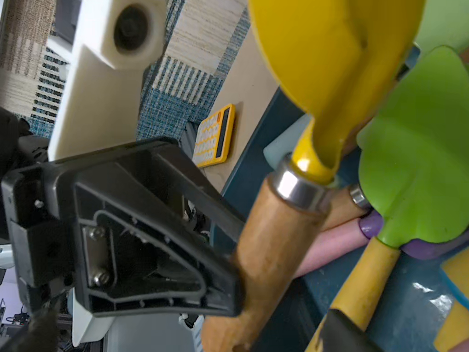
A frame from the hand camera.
Which way must you shift to be aligned with the wooden handle at x=279, y=233: left or right?

right

